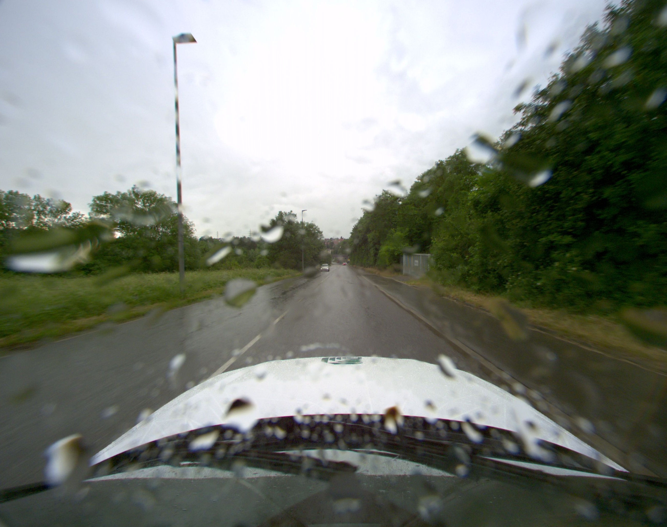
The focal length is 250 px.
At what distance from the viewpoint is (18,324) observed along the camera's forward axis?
508 cm

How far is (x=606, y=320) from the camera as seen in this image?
5275mm

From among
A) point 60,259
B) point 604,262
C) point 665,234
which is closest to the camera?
point 665,234

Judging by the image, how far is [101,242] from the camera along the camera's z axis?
2779 cm

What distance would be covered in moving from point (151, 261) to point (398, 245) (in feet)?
104

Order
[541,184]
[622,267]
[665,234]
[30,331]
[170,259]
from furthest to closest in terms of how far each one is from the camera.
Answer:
1. [170,259]
2. [541,184]
3. [622,267]
4. [30,331]
5. [665,234]

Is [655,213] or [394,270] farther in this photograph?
[394,270]

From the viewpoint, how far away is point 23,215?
2600 cm

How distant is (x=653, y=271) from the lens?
496 cm

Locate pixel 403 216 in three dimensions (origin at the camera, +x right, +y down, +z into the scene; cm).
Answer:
(847, -592, 3248)

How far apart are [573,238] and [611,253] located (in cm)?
96

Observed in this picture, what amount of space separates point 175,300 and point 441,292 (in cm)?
1087

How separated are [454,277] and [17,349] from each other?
45.7 ft

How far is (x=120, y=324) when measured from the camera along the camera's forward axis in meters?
6.41

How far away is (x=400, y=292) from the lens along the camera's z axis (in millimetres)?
11581

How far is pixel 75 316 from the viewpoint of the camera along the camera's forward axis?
6.19 meters

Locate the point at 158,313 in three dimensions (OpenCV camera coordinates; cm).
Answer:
(-558, 158, 773)

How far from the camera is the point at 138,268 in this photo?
29.9 m

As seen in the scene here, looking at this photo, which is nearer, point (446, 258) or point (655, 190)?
point (655, 190)

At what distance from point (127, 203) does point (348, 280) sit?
2897cm

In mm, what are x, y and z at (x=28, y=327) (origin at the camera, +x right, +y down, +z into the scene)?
(-6516, 1359, 5253)

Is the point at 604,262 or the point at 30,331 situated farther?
the point at 604,262

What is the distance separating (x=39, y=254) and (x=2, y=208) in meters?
5.29
